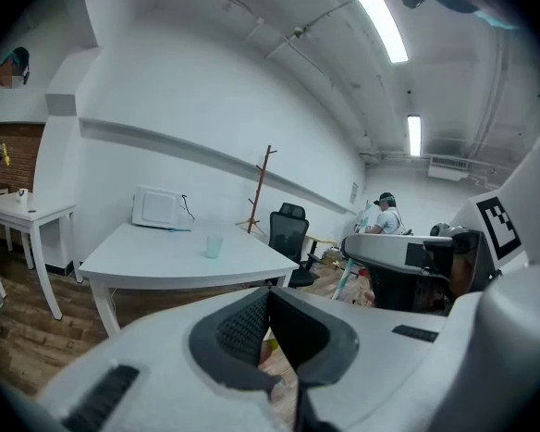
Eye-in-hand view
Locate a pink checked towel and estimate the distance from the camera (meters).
Pink checked towel not found.
Estimate the distance that separates the point at (351,216) and the cup at (214,247).
4.10 m.
Please tell me the depth of the point at (162,117) as seen from the camera.
0.92 m.
